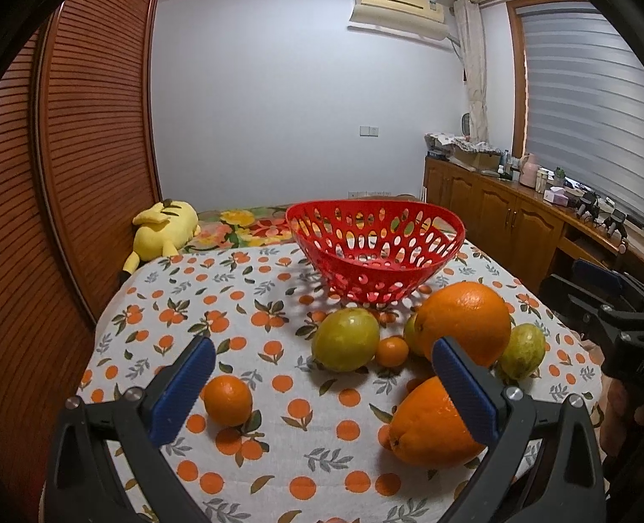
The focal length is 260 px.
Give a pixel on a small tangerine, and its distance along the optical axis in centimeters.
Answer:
(393, 351), 24.0 centimeters

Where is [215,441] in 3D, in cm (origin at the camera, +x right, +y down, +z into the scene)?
(-9.5, 15.8, 17.3)

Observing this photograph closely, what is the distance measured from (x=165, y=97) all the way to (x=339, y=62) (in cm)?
147.8

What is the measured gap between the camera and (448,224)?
15.63 inches

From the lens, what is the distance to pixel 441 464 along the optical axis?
0.391 feet

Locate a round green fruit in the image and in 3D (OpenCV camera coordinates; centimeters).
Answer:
(346, 340), at (2.2, 7.0, 22.4)

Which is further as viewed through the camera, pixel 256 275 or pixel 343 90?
pixel 343 90

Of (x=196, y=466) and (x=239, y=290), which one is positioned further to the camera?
(x=239, y=290)

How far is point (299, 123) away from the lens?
6.285ft

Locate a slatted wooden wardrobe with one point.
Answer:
(87,152)

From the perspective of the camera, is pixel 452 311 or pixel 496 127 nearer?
pixel 452 311

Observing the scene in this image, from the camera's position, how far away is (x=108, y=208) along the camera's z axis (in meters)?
0.688

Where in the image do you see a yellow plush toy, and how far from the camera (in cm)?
(163,232), 85.9 cm

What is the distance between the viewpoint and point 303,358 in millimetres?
265

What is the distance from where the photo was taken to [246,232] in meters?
1.235

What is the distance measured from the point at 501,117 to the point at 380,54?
1.166m

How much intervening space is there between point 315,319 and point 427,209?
0.258 metres

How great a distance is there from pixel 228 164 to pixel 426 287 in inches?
80.47

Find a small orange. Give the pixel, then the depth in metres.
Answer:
(227, 399), 0.175 metres

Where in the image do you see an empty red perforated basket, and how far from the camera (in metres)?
(376, 253), 0.449 metres

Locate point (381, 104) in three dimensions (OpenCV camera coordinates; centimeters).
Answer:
(51.7, -137.3, 191.8)

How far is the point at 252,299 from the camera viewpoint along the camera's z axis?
0.353 metres

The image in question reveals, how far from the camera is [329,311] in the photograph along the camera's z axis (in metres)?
0.334
